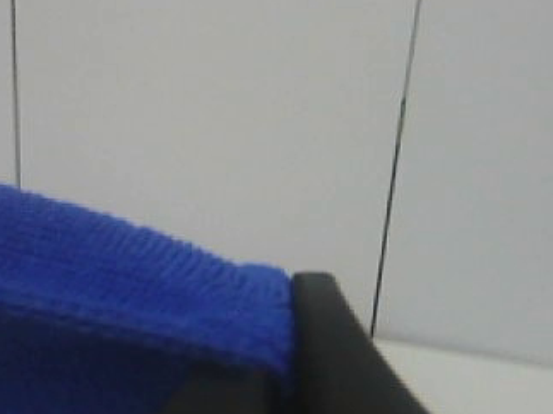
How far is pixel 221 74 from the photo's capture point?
74.4 centimetres

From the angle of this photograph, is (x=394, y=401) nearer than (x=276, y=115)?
Yes

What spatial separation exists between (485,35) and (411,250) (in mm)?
225

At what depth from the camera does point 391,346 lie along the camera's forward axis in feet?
2.976

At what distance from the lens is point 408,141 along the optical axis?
757mm

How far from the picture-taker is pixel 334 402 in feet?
0.282

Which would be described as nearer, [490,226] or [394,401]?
[394,401]

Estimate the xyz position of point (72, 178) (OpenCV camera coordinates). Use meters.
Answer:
(-0.196, -0.028, 0.829)

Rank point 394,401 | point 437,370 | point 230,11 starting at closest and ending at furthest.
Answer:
point 394,401 < point 230,11 < point 437,370

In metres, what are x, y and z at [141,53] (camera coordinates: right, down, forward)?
(-0.119, -0.135, 0.744)

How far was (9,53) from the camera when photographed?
761mm

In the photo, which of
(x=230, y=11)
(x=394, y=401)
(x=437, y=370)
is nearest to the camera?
(x=394, y=401)

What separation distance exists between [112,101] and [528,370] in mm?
512

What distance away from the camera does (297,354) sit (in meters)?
0.100

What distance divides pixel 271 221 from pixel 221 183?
61mm

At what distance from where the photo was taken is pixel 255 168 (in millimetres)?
792

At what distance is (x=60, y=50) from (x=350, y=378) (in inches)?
27.95

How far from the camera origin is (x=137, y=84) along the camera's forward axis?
76.0cm

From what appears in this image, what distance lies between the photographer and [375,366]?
9.3cm

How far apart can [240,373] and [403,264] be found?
0.751 m

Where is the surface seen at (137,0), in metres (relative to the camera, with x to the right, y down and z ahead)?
(-0.119, -0.176, 0.719)

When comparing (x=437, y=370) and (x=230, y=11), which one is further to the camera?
(x=437, y=370)
